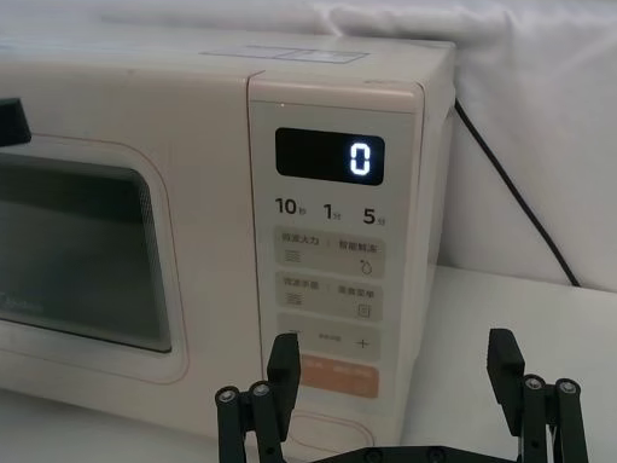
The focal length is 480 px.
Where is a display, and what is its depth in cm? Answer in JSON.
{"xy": [330, 155], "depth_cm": 22.0}
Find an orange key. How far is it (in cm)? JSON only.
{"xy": [337, 381], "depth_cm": 26.7}
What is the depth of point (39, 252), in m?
0.293
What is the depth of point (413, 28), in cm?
46.2
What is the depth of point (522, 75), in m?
0.459
